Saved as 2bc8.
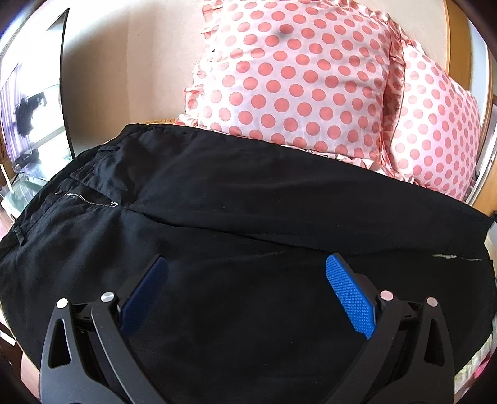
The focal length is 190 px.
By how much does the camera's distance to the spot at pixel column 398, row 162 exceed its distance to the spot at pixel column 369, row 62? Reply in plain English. About 3.6 inches.
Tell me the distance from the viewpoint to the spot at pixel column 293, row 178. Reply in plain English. About 10.2 inches.
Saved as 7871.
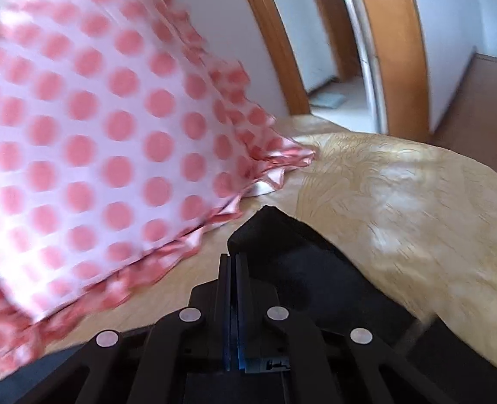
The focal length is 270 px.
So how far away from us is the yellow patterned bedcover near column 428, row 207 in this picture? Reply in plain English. Roughly 8.0 inches from the viewpoint.
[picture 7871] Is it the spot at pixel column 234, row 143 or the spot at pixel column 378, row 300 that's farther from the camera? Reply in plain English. The spot at pixel column 234, row 143 is the more distant one.
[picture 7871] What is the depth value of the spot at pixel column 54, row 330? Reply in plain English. Roughly 8.8 inches from the viewpoint.
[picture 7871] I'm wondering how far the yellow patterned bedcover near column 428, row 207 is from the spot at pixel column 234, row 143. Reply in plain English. 8.5 inches or so.
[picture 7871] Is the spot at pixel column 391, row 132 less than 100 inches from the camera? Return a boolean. True
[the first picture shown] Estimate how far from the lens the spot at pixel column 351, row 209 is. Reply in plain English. The depth is 8.6 inches.
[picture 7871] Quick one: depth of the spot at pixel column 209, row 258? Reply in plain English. That's 10.0 inches.
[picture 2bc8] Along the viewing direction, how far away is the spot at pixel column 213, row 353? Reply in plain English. Close to 3.7 inches.
